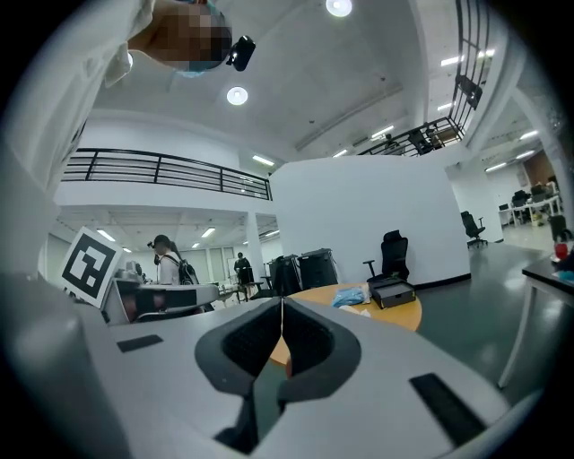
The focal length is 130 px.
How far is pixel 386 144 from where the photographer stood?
325.0cm

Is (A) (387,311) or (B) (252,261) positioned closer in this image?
(A) (387,311)

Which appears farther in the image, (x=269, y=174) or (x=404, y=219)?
(x=269, y=174)

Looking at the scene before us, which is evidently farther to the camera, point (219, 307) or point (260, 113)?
point (260, 113)

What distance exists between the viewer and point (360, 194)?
229.5cm

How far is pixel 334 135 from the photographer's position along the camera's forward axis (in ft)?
16.90

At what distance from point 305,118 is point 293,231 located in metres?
4.39

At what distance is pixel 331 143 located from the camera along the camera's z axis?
5.63m

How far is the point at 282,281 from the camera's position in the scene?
246.2 cm

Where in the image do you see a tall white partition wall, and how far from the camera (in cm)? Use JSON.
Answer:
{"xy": [359, 215], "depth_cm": 231.5}

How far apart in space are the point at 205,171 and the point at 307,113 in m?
4.12

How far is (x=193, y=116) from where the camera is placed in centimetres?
285.9

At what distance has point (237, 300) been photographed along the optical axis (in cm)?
292.2

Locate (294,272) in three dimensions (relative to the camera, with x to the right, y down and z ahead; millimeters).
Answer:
(164, 887, 2702)

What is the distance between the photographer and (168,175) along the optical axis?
7.388 feet

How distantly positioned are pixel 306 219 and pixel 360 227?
118.9 centimetres

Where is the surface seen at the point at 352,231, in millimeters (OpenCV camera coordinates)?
(1227, 36, 2398)

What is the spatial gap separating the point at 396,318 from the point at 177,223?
4277 millimetres
